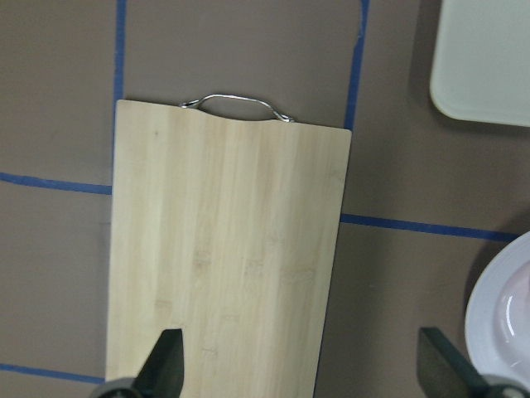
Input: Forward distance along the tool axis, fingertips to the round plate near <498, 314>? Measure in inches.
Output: 9.8
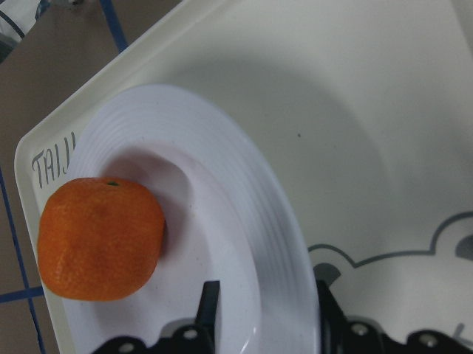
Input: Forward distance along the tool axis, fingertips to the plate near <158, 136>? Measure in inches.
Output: 0.7
